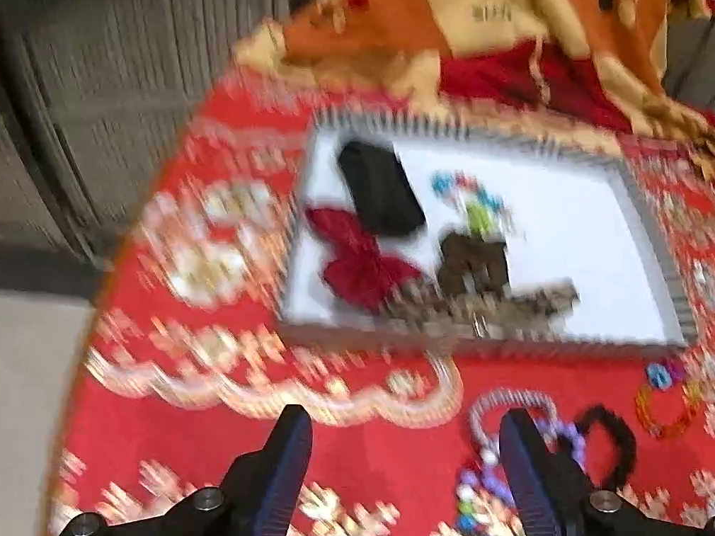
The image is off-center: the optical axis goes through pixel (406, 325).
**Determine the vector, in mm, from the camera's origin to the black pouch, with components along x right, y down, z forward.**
-12, -78, 315

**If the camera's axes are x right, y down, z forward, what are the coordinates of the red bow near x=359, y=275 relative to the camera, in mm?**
-29, -26, 289

